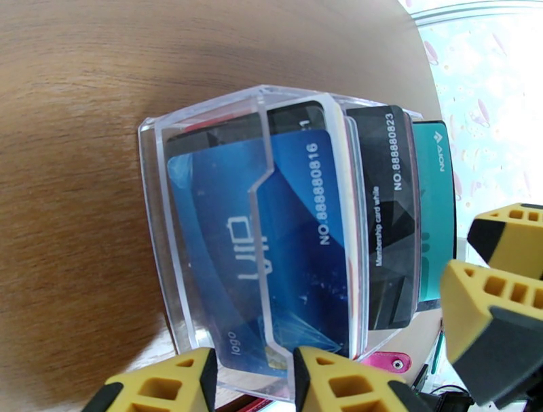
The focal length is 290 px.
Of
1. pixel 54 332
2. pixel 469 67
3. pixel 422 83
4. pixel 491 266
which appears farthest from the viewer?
pixel 469 67

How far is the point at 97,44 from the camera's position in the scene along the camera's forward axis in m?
0.076

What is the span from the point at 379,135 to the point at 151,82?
8.2 centimetres

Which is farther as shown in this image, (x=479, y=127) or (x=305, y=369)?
(x=479, y=127)

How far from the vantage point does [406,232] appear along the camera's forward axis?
85 mm

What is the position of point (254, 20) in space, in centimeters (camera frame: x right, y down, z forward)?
(-0.3, -10.2, 12.5)

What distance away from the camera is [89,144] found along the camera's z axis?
79mm

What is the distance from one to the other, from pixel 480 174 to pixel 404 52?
34.7 cm

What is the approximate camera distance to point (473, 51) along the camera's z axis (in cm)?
39.4

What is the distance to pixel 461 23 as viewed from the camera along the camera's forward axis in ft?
1.263

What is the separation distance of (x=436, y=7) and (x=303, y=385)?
720 mm

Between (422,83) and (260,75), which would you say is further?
(422,83)

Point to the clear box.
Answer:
(154, 203)

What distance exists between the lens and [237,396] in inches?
4.73

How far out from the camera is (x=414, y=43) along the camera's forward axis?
14.42 inches

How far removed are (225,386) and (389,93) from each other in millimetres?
274

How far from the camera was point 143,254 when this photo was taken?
0.094 meters

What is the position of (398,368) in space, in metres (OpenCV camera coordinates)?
(0.117, 0.130, 0.191)
